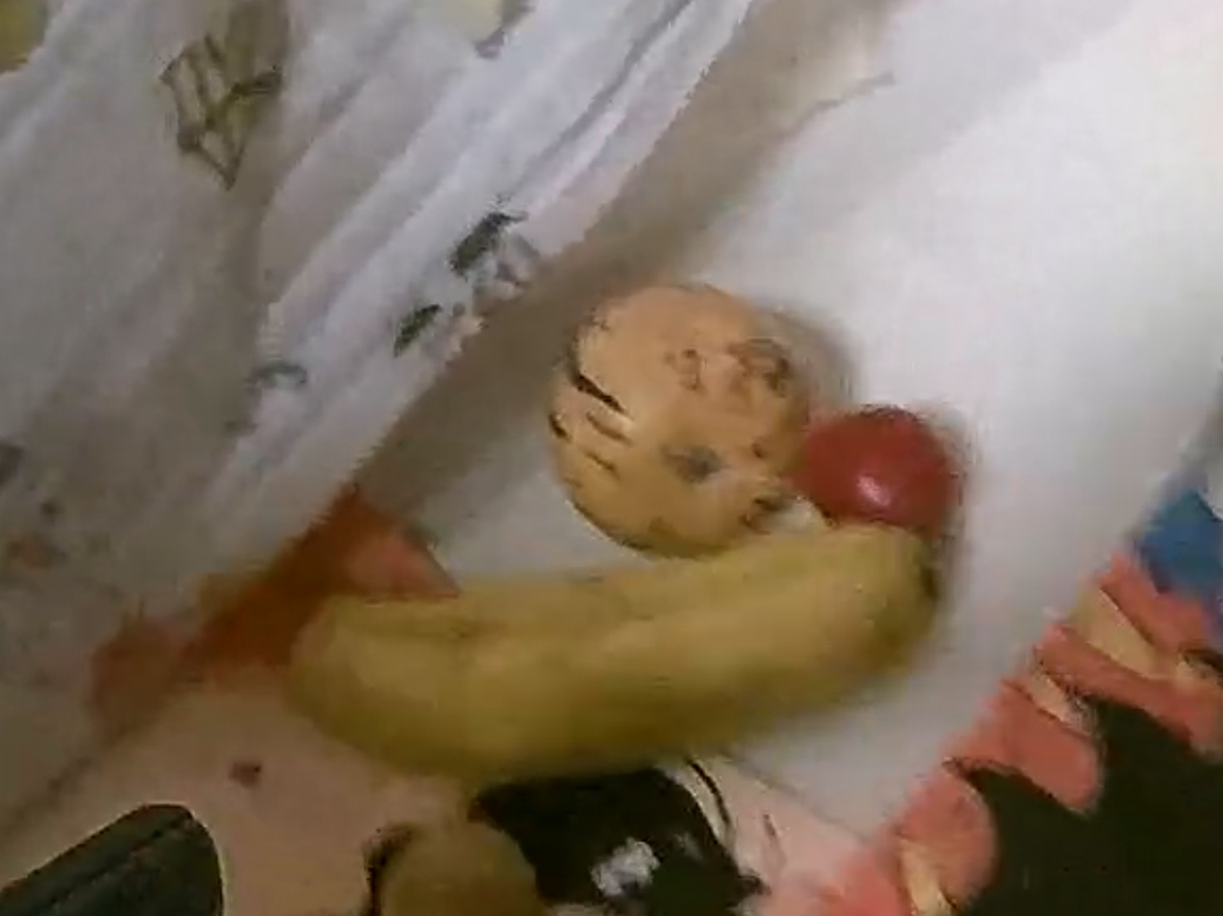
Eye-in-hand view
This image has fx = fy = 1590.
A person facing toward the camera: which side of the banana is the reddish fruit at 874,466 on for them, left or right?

Left

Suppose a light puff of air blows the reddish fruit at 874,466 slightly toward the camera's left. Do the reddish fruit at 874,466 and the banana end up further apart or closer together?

Closer together

